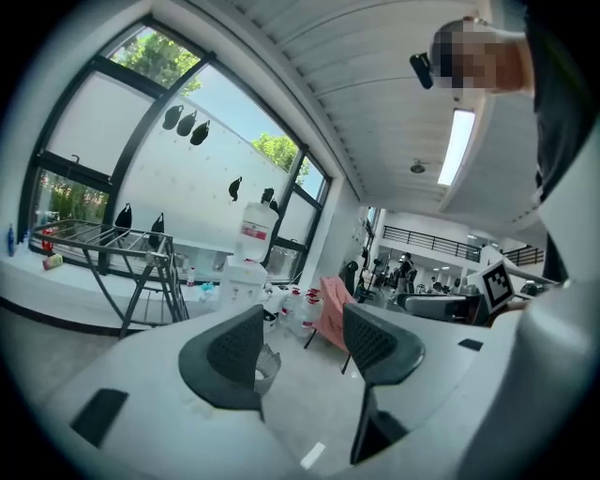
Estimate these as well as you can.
What is the depth separation between pixel (195, 312) and pixel (412, 161), the farther of the two? Spell it out. Three feet.
What is the depth separation between pixel (232, 299) and pixel (337, 340), the farther of the two? Spell it out. One foot.
What is the depth separation between pixel (243, 255) and pixel (334, 316), the farther of the two? Spell it out. One foot.
What's the camera's distance to pixel (345, 126)? Spell it out. Six feet.
Quick check: how far is pixel (412, 161) from pixel (334, 316)? Spell it out. Eight feet.
Calculate the distance from pixel (232, 299) to pixel (243, 255). Spell it out. One foot.
How far is pixel (195, 312) from pixel (337, 340)? Spell it out. Five feet.
